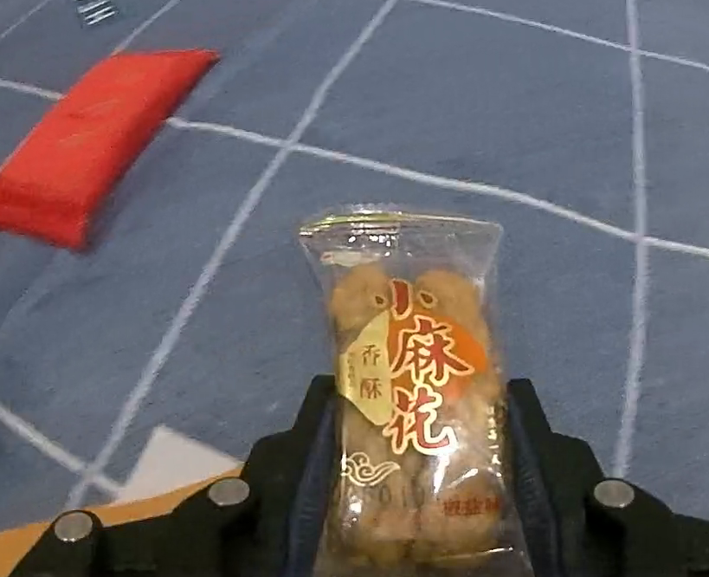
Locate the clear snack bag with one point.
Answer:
(409, 397)

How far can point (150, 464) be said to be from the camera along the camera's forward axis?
125 millimetres

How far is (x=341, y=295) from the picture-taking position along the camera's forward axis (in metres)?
0.13

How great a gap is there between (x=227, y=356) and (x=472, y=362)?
0.07 m

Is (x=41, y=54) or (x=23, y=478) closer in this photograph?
(x=23, y=478)

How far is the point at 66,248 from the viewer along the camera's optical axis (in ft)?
0.54

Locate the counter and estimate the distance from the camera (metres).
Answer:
(690, 189), 0.166 metres

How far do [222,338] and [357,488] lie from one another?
0.06 metres

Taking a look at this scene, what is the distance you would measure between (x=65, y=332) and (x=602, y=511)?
0.15 metres

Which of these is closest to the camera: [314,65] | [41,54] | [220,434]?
[220,434]

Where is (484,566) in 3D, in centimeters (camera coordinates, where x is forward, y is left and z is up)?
(9.5, -2.4, -5.7)

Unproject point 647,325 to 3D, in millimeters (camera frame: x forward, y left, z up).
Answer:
(138, -84, -12)

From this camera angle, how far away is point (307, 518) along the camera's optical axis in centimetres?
8.4

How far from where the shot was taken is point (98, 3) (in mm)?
272

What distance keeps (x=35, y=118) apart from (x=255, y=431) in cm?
18.5

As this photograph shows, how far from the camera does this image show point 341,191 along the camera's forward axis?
171 mm

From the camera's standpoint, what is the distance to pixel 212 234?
0.16m

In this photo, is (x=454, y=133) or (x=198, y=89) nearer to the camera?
(x=454, y=133)

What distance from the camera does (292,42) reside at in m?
0.22
